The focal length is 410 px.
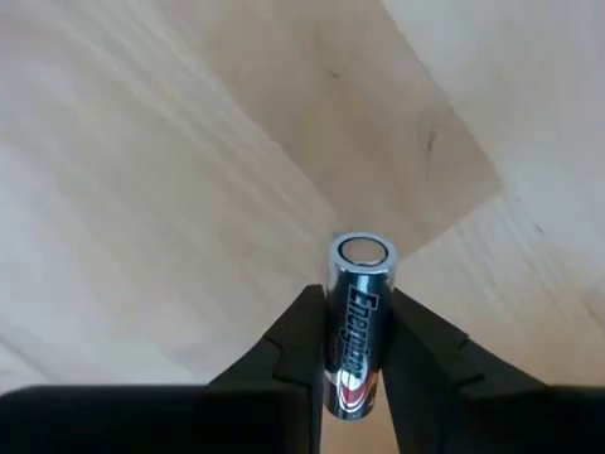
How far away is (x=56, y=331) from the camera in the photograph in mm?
165

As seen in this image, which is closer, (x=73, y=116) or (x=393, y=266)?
(x=393, y=266)

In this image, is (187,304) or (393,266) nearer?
(393,266)

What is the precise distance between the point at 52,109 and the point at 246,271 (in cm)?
8.0

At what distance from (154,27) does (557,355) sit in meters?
0.181

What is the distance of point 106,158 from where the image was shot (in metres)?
0.132

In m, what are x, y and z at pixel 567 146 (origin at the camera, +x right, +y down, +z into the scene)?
(0.081, -0.024, 0.121)

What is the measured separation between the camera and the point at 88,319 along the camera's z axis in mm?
161

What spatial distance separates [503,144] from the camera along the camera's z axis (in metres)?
0.121

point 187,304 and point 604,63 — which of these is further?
point 187,304

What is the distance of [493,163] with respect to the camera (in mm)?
124

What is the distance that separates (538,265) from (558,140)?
0.144 feet

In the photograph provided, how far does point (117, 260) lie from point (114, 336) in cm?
3.6

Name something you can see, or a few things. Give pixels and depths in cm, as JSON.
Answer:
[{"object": "silver-and-black battery", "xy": [358, 314], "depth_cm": 8.4}]

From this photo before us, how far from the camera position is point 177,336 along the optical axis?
162 millimetres

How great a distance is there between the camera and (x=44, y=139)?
130 millimetres

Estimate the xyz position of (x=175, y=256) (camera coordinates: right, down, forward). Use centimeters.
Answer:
(-4.5, 1.1, 14.6)

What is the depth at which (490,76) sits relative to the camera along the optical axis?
0.114 metres
